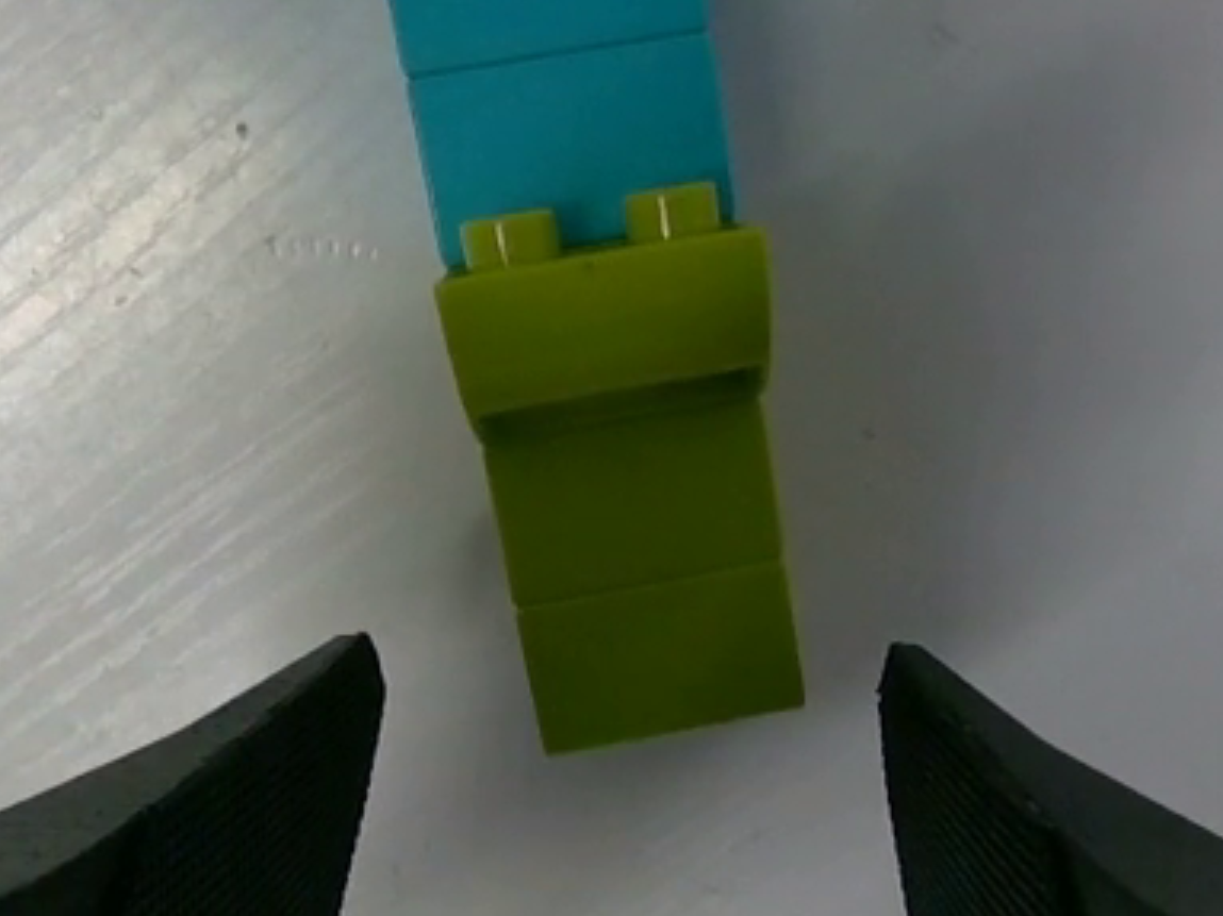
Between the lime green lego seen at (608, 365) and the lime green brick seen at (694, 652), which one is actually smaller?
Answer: the lime green brick
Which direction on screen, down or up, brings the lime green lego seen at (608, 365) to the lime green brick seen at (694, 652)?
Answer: down
